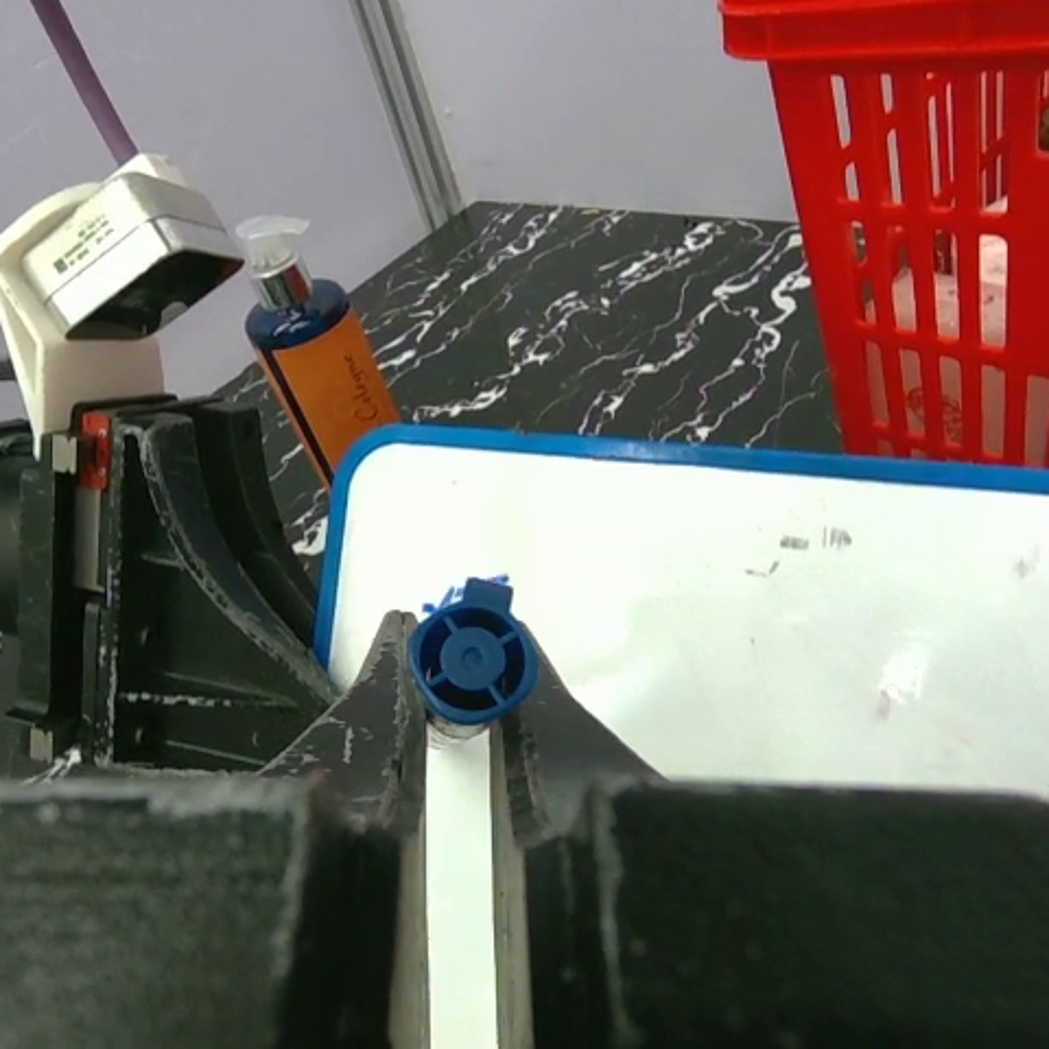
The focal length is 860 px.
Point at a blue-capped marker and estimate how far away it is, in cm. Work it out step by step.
Pixel: (473, 654)
Edges: (450, 606), (495, 720)
Size in pixels = √((495 − 450)² + (720 − 606)²) = 123 px
Actual size ≈ 1.3 cm
Distance from the camera = focal length × actual size / size in pixels = 860 × 1.3 / 123 = 9.1 cm
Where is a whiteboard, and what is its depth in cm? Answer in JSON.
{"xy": [772, 617], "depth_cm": 20.8}
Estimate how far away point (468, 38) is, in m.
0.703
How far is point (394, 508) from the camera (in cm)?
25.1
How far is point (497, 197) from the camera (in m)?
0.811
